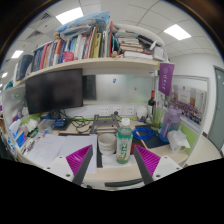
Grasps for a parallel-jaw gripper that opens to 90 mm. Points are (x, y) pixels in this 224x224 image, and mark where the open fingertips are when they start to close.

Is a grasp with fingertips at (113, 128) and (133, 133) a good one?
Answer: No

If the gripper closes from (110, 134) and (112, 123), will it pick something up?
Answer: No

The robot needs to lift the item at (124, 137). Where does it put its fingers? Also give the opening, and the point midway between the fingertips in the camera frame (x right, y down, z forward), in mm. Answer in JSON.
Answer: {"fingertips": [[116, 128], [134, 128]], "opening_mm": 63, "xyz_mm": [46, 58, 296]}

